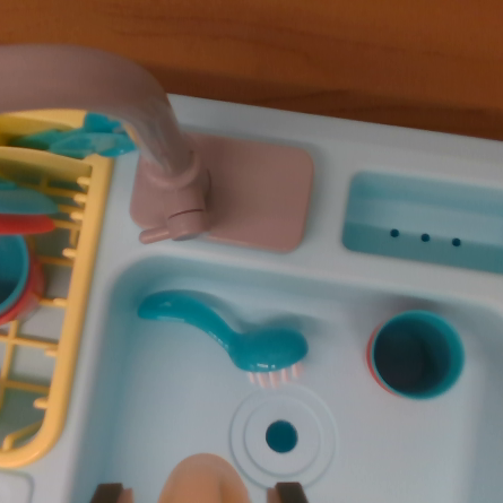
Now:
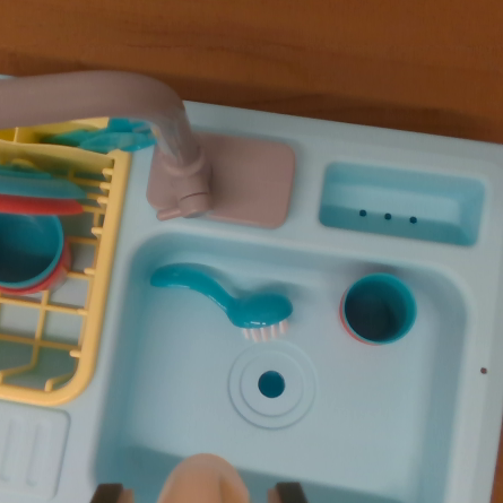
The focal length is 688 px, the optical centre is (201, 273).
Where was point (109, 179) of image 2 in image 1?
[85, 190]
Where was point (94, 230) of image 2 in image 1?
[66, 251]
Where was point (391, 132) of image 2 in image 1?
[432, 136]
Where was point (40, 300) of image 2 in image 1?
[6, 332]
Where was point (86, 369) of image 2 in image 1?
[53, 422]
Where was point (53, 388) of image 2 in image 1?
[13, 446]
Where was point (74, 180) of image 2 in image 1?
[45, 190]
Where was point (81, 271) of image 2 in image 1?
[53, 300]
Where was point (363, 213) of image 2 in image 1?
[395, 233]
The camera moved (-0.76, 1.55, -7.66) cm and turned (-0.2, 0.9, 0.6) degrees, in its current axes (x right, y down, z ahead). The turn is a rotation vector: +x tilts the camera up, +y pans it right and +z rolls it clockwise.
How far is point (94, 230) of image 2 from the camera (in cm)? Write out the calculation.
Same point in image 1: (66, 251)
Lens distortion: small
With the camera's turn undone = (66, 251) rotated by (0.2, -0.9, -0.6) degrees = (54, 250)
Shift in x = 54 - 94 = -40 px
Pixels from centre = 54 - 201 = -147 px
Depth = (focal length * move right - pixels from centre * move ahead) / shift = (688 * (-0.76) - (-147) * (-7.66)) / (-40) = (-522.88 - 1126.02) / (-40) = -1648.9 / (-40) = 41.2 cm
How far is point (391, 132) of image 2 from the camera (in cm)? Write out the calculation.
Same point in image 1: (432, 136)
Lens distortion: small
With the camera's turn undone = (432, 136) rotated by (0.2, -0.9, -0.6) degrees = (419, 132)
Shift in x = 419 - 391 = 28 px
Pixels from centre = 419 - 201 = 218 px
Depth = (focal length * move right - pixels from centre * move ahead) / shift = (688 * (-0.76) - 218 * (-7.66)) / 28 = (-522.88 - (-1669.88)) / 28 = 1147 / 28 = 41.0 cm
